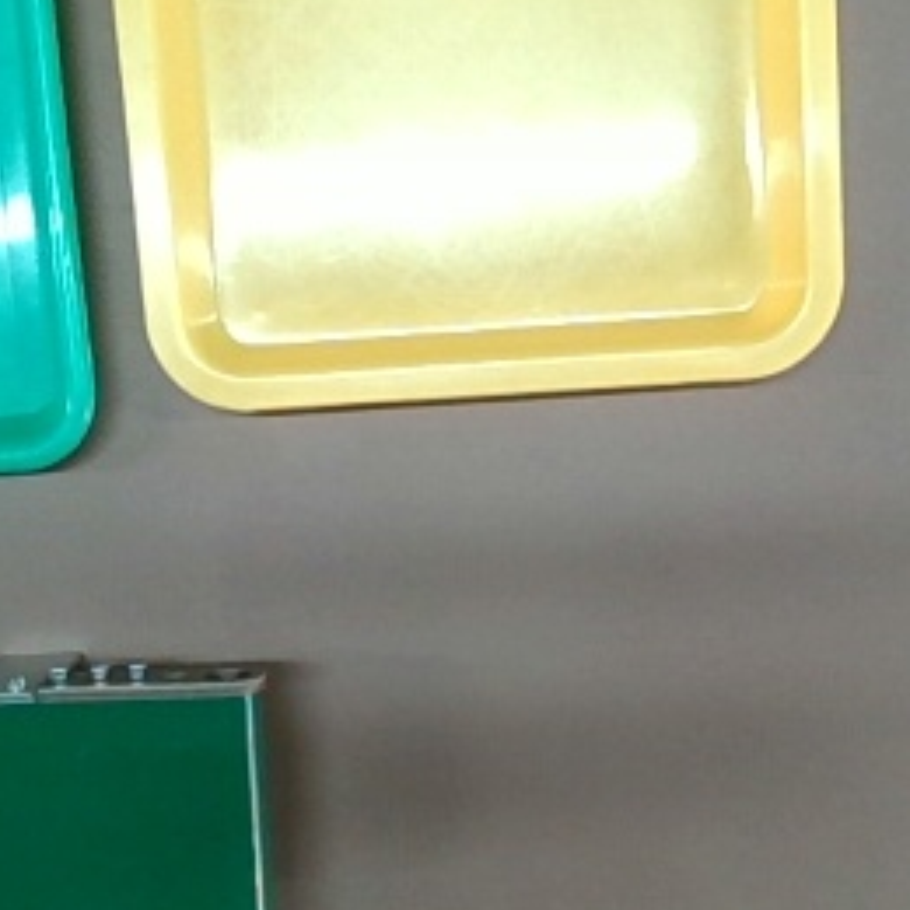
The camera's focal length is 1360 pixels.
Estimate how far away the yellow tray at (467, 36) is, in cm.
50.5
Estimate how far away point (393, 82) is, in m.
0.527
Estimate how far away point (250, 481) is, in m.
0.550
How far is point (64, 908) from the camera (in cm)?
50.5
